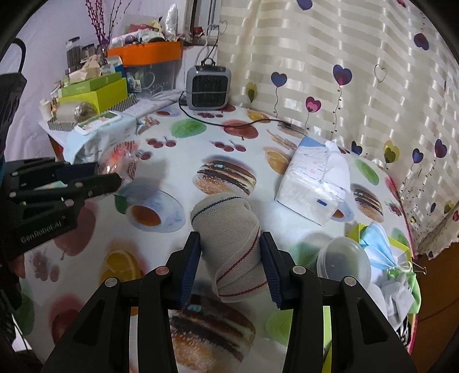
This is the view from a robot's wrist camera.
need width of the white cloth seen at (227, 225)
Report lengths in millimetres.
roughly 39 mm
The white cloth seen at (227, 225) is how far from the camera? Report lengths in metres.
roughly 0.110 m
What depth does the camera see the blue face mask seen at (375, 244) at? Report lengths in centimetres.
roughly 17.6 cm
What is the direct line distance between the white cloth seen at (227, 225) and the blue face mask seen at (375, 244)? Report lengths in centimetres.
roughly 22.4 cm
